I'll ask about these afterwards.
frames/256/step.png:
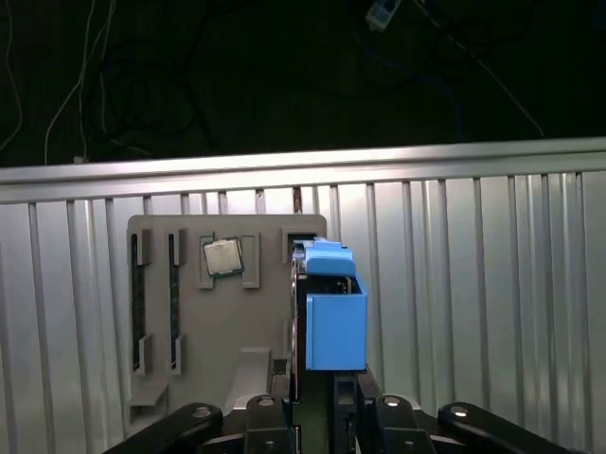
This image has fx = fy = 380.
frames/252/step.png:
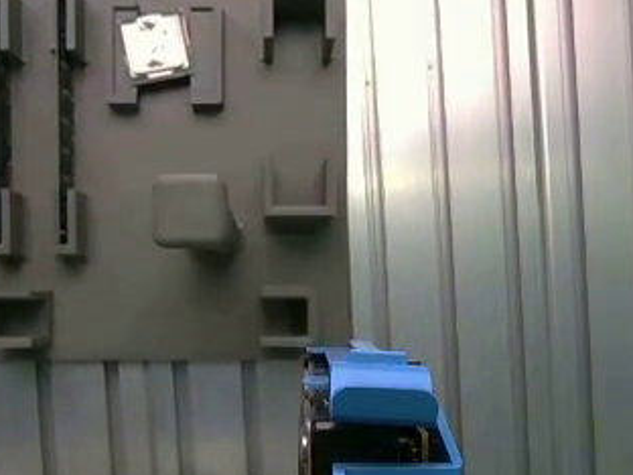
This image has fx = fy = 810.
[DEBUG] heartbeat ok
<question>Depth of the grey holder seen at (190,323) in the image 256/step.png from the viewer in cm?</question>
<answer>approximately 39.1 cm</answer>
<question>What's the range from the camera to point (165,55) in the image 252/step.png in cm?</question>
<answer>approximately 45.7 cm</answer>
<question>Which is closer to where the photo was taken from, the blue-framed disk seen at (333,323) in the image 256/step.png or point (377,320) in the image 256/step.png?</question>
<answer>the blue-framed disk seen at (333,323) in the image 256/step.png</answer>
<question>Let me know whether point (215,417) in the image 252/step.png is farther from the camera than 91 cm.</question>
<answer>nope</answer>
